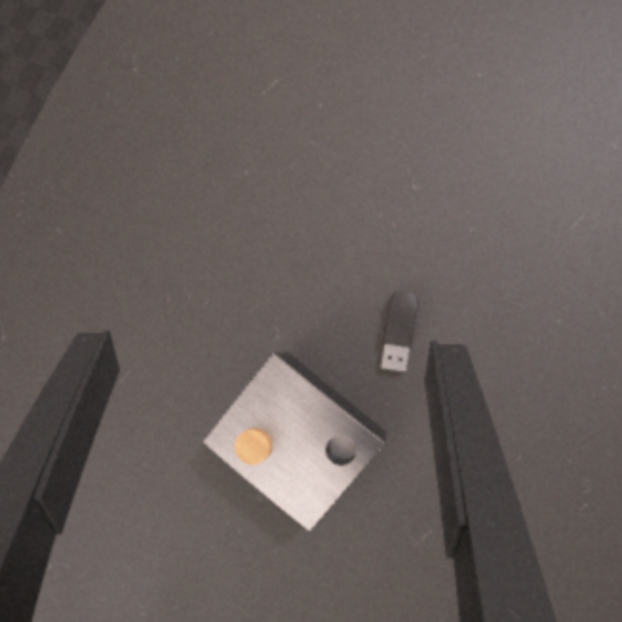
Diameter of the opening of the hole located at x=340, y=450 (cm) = 1.4 centimetres
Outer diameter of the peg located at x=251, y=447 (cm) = 1.6 centimetres
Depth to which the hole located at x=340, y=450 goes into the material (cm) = 1.7 centimetres
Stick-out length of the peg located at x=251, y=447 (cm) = 0.7 centimetres
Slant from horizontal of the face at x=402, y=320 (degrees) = 0 deg
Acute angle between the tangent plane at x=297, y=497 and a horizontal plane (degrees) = 0 deg
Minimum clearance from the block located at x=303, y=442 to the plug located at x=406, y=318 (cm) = 2.3 centimetres
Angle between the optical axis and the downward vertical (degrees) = 9 deg
